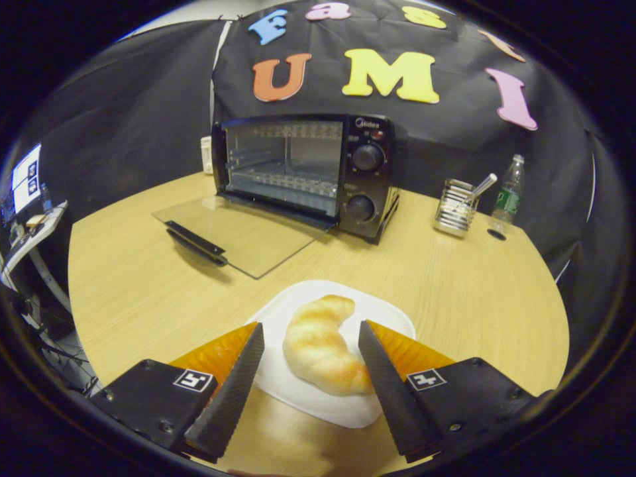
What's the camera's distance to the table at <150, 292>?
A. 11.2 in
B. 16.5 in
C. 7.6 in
C. 7.6 in
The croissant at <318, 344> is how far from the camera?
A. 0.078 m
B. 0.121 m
B. 0.121 m
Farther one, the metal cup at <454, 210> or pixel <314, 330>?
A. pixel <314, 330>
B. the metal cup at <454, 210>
B. the metal cup at <454, 210>
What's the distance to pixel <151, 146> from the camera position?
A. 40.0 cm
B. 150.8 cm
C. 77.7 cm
C. 77.7 cm
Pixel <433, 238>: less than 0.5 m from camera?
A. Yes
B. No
A. Yes
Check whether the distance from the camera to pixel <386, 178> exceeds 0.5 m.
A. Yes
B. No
B. No
